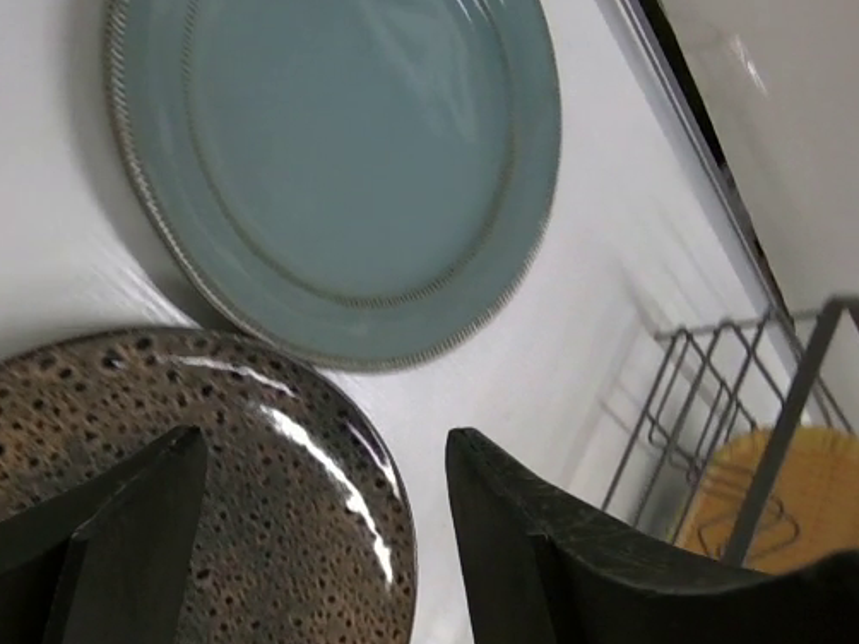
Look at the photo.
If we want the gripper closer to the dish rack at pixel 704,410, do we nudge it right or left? right
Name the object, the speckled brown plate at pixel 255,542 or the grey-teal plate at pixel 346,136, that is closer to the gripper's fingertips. the speckled brown plate
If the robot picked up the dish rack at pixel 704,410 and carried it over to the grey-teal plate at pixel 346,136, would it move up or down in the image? up
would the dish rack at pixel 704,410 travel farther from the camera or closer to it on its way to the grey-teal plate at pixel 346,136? closer
